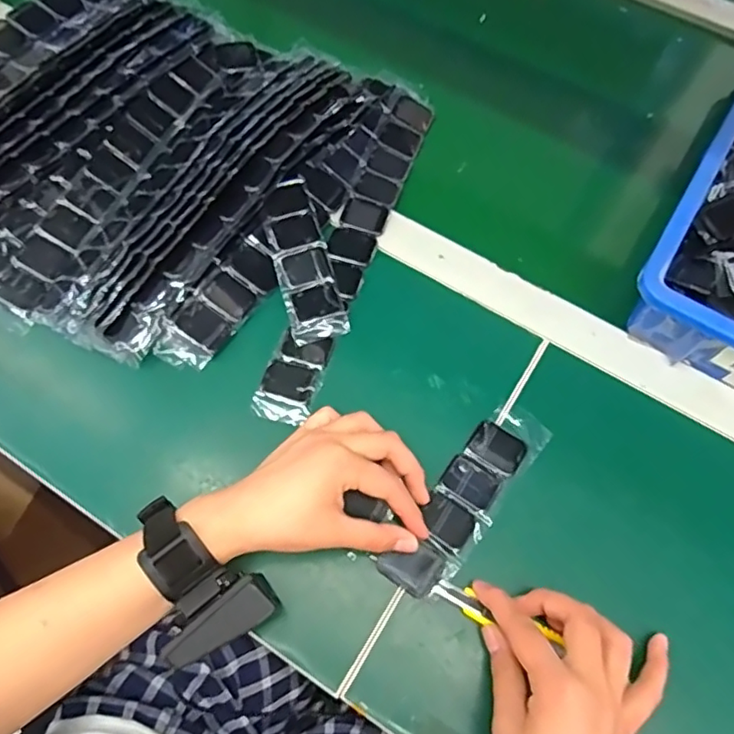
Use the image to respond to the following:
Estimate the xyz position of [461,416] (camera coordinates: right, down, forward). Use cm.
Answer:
(7.1, 3.7, 45.0)

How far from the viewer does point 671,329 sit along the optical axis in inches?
17.70

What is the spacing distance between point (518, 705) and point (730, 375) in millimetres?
290

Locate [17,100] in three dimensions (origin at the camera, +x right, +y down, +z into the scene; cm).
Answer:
(-29.8, -22.8, 51.1)

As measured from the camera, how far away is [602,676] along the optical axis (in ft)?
1.110

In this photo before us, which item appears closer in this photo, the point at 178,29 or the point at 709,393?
the point at 709,393

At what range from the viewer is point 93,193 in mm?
515

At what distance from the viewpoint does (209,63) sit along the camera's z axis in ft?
1.914

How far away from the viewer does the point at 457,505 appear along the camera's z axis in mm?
420

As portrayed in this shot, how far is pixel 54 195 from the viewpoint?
505 mm

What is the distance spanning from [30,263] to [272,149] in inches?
8.63

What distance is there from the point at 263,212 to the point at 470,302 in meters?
0.189

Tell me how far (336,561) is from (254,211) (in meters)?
0.286

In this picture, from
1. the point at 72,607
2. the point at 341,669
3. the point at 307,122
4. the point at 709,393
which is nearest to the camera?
the point at 72,607

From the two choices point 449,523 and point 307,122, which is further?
point 307,122

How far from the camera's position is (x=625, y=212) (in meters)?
0.767

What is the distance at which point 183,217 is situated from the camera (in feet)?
1.570

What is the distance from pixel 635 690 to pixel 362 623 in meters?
0.169

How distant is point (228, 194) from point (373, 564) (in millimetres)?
310

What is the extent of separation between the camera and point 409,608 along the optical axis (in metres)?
0.394

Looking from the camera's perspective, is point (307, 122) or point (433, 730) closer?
point (433, 730)

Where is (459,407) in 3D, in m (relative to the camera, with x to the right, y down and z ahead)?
(0.070, 0.031, 0.454)

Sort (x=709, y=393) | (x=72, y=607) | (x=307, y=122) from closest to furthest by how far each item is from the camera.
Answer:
(x=72, y=607), (x=709, y=393), (x=307, y=122)
